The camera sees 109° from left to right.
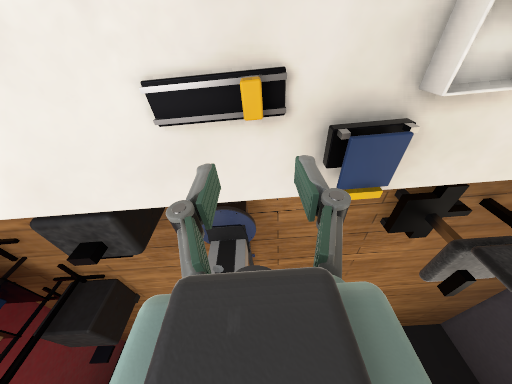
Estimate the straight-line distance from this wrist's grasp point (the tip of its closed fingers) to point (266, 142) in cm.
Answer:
23.3

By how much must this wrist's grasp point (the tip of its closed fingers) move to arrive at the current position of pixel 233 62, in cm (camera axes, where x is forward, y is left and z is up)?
(13.3, 3.3, 18.2)

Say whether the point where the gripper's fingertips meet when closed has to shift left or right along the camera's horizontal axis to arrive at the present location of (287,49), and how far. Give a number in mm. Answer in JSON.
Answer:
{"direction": "right", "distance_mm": 44}

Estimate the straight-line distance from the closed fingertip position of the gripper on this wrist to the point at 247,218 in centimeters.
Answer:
114.3

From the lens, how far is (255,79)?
0.252m

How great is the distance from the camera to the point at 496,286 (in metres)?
2.740

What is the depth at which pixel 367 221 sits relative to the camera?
1.690 m

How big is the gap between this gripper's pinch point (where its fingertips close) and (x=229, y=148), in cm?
24.0

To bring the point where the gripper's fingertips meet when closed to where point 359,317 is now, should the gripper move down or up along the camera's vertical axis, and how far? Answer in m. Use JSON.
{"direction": "down", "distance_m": 0.039}

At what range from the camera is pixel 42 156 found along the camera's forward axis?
0.358 meters

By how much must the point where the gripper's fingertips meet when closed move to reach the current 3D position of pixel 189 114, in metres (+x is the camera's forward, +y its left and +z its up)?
(0.171, 0.111, 0.122)

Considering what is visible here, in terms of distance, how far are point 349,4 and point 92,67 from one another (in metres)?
0.364

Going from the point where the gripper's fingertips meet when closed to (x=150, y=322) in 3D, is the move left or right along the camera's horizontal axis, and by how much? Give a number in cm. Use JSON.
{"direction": "left", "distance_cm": 2.9}

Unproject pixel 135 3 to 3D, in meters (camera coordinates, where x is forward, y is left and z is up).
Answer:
(0.228, 0.149, 0.234)

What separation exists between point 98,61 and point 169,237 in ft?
5.679

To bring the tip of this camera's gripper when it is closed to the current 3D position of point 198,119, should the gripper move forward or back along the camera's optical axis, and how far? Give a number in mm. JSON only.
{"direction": "forward", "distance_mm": 169}

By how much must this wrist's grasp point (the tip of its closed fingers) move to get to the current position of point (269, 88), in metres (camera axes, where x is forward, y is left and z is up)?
(0.149, -0.020, 0.153)

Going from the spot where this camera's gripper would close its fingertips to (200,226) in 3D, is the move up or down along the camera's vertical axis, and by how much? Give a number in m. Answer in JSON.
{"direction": "down", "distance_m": 0.029}

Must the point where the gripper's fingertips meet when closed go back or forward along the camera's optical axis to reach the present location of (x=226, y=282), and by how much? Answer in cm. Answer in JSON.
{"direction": "back", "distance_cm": 10.2}

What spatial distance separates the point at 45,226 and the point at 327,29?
1.369 m
